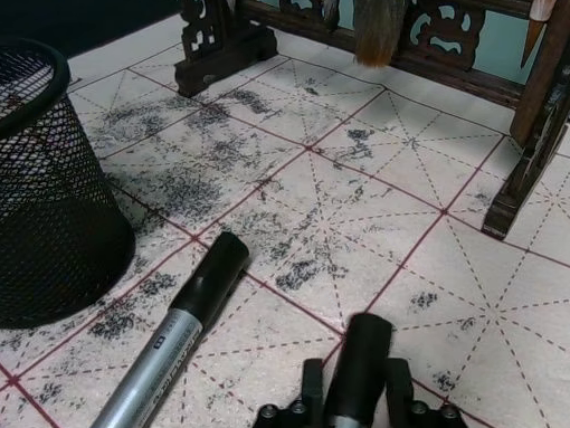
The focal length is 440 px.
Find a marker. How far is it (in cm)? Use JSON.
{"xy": [195, 310], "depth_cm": 18.6}
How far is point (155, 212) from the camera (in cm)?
24.9
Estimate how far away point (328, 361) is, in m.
0.189
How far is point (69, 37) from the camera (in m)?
0.406
